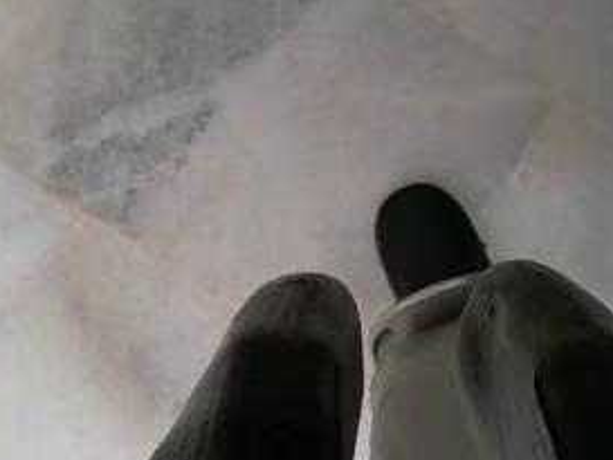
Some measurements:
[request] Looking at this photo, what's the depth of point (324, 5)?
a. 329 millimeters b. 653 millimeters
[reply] b.
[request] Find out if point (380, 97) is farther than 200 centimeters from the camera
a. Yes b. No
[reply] b.
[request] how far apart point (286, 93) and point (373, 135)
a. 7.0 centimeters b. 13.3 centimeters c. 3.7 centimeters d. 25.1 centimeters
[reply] a.
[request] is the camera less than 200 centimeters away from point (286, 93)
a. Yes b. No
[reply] a.
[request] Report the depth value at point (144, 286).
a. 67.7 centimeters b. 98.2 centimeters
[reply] a.
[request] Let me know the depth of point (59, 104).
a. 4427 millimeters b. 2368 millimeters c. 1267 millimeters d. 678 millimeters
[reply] d.
